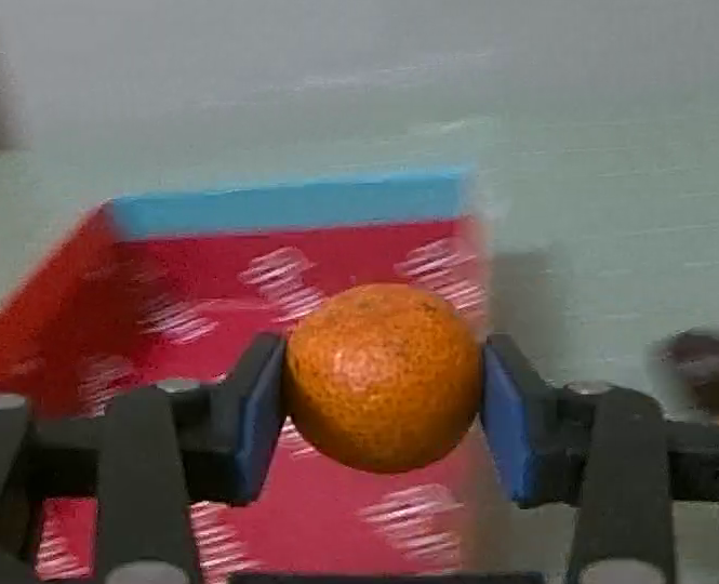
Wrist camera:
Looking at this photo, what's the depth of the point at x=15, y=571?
6.3 cm

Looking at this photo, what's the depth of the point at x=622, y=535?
7.1 cm

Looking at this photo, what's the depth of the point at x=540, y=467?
10.0 cm

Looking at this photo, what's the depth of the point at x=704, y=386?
23.4 cm

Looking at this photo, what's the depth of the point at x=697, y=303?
30.0 cm

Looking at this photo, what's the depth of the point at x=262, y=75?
57.8 cm

